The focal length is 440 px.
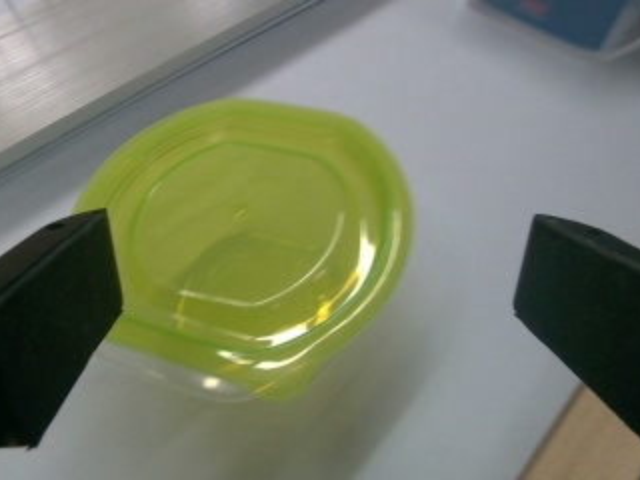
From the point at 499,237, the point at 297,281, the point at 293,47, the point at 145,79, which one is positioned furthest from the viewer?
the point at 293,47

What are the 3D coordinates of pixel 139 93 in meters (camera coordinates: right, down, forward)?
(-0.110, -0.089, 0.255)

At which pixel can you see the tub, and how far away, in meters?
[251, 249], 0.182 meters

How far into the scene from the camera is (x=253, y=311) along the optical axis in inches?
6.64

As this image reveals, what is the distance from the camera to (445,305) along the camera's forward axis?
0.18 m

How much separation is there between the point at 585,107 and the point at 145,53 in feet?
0.85

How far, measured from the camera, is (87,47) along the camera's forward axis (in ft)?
0.89

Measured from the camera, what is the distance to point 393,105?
0.830 ft

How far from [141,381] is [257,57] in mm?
214

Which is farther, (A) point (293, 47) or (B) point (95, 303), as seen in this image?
(A) point (293, 47)

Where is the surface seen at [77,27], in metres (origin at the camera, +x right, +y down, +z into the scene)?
(-0.167, -0.146, 0.284)

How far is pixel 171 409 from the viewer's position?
0.16 meters

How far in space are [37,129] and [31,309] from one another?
20.5 cm

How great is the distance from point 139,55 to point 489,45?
22.2 cm

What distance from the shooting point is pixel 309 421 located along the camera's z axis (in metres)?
0.15

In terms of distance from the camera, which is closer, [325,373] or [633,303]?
[633,303]

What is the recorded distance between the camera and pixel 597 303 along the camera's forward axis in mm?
78

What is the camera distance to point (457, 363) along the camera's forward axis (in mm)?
167
